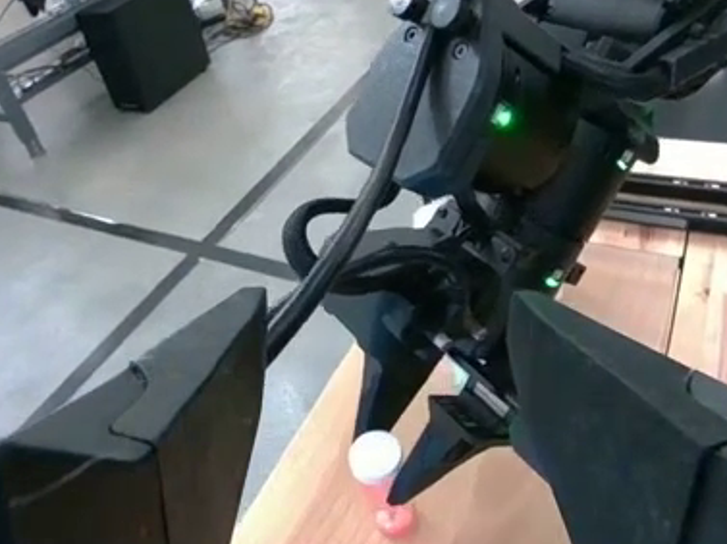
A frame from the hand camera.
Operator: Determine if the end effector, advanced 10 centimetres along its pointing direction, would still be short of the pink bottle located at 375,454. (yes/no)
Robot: yes
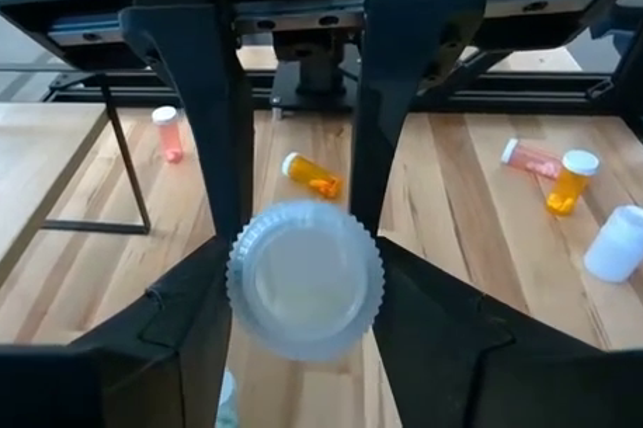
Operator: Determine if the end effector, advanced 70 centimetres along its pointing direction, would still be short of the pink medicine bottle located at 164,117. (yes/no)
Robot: no
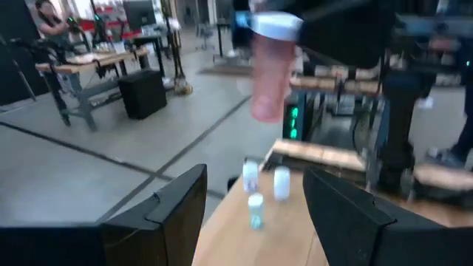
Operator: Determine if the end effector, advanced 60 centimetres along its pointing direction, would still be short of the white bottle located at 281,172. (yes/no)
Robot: no
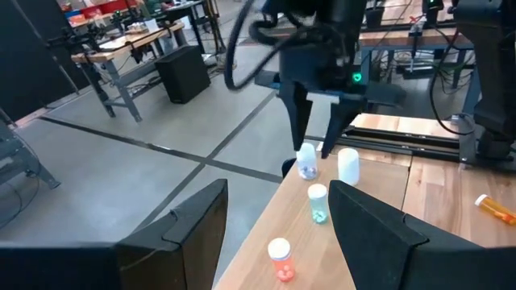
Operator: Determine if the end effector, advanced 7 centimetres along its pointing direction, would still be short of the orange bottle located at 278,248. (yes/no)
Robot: yes
